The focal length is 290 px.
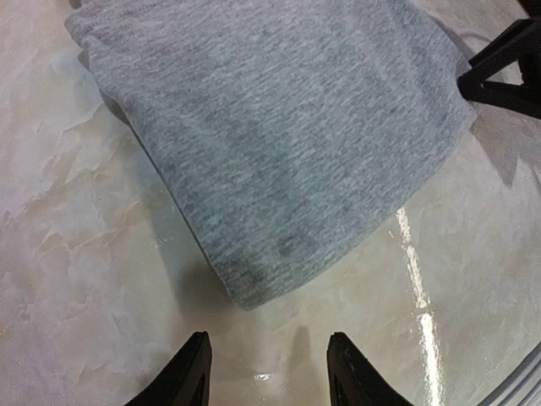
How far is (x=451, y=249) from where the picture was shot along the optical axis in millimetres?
154

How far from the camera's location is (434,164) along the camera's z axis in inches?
5.39

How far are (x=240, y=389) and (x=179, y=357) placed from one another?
0.068 m

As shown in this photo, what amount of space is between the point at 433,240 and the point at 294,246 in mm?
96

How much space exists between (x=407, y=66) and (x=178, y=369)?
189mm

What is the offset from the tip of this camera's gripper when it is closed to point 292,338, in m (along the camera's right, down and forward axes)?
(0.012, 0.016, 0.036)

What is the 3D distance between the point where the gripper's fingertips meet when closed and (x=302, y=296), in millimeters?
44

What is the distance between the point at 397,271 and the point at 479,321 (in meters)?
0.090

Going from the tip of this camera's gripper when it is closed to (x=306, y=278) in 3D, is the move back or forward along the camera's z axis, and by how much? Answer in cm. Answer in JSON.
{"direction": "forward", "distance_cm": 2.2}

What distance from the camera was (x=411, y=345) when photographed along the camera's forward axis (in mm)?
139

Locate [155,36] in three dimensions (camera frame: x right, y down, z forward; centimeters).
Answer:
(-5.8, -8.3, 12.4)

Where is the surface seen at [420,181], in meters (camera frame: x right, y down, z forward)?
(0.079, -0.009, 0.135)

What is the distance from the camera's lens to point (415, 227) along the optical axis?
0.151m

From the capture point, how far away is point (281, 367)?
0.126m

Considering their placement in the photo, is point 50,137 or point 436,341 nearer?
point 50,137

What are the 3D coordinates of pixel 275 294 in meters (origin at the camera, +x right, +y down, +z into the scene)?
(0.003, 0.039, 0.112)

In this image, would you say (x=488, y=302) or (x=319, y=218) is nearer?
(x=319, y=218)

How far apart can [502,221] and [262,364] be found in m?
0.195

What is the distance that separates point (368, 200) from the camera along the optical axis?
12.8 centimetres

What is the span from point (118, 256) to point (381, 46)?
186mm

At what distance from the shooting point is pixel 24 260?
109 millimetres

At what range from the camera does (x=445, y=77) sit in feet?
0.496

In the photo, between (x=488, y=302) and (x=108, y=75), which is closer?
(x=108, y=75)

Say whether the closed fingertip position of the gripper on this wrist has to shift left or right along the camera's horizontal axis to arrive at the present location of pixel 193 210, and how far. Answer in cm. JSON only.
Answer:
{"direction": "left", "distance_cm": 3.0}

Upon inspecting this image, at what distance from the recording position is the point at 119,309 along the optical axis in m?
0.116
